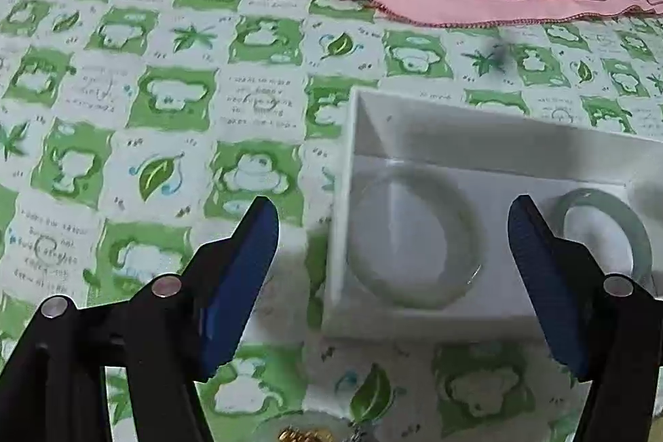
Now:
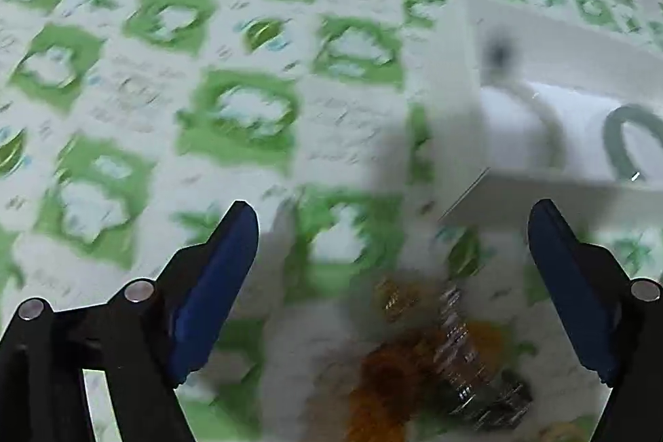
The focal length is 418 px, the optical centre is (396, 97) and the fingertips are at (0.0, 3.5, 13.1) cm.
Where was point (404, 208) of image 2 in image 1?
[305, 356]
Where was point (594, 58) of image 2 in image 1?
[529, 141]
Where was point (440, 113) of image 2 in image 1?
[336, 246]
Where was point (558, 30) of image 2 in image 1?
[479, 119]
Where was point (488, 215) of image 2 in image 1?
[395, 349]
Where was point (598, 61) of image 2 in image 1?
[534, 143]
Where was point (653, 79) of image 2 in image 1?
[605, 155]
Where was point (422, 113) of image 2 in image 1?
[322, 247]
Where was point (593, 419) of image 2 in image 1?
out of view
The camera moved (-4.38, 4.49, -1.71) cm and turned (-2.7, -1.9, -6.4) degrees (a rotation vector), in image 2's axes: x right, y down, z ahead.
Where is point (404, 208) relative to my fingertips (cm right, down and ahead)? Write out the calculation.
In image 1: (305, 356)
Lens distortion: too large to triangulate
Depth ≈ 15.6 cm
Right of the camera ≈ 0.3 cm
Down from the camera ≈ 4.3 cm
Offset = (right, down, depth) − fingertips = (0.3, 4.3, 15.6) − (0.0, 3.5, 13.1) = (0.3, 0.8, 2.5) cm
Between the fingers? no
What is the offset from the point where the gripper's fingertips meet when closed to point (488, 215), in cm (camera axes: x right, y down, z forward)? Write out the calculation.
In image 1: (395, 349)
Lens distortion: too large to triangulate
Depth ≈ 14.8 cm
Right of the camera ≈ 3.4 cm
Down from the camera ≈ 4.4 cm
Offset = (right, down, depth) − fingertips = (3.4, 4.4, 14.8) − (0.0, 3.5, 13.1) = (3.4, 0.9, 1.7) cm
Between the fingers? maybe
